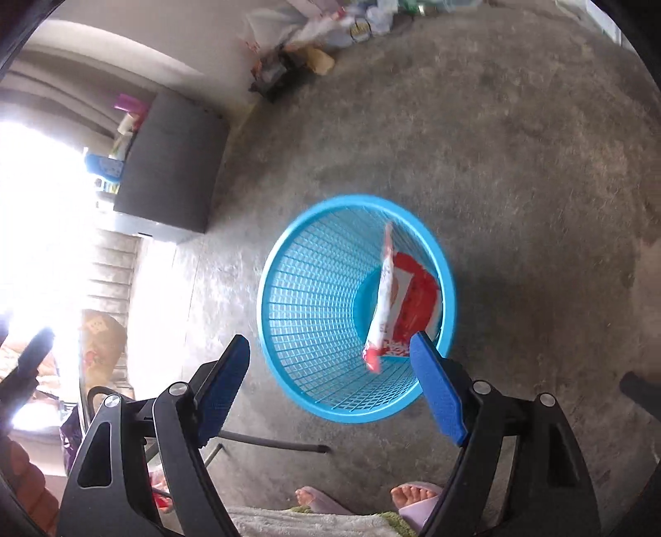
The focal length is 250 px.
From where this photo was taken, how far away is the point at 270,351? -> As far as I can tell, the point at 270,351 is 0.305m from the camera.
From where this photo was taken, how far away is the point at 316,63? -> As far as I can tell, the point at 316,63 is 0.661m from the camera.
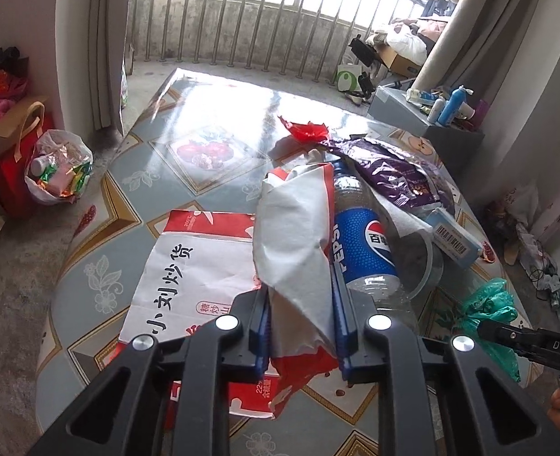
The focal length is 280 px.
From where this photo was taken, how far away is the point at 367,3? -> As far as I can tell, the point at 367,3 is 1.567m from the camera.
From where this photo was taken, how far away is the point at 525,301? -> As far as I can tell, the point at 525,301 is 0.898m from the camera.
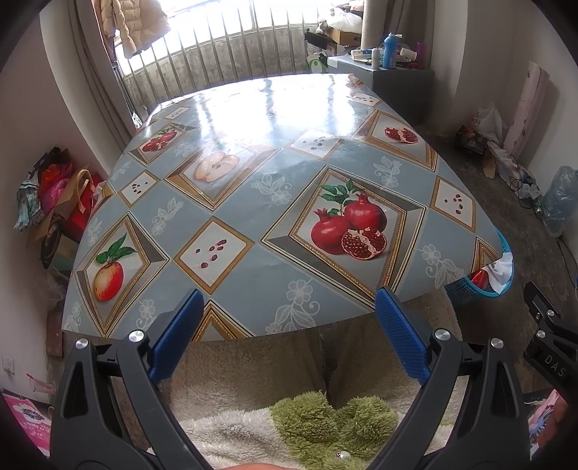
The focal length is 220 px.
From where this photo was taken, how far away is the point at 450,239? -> As far as I can tell, the point at 450,239 is 0.191m from the camera.
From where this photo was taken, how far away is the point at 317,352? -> As far as I can tell, the point at 317,352 is 0.250m from the camera.
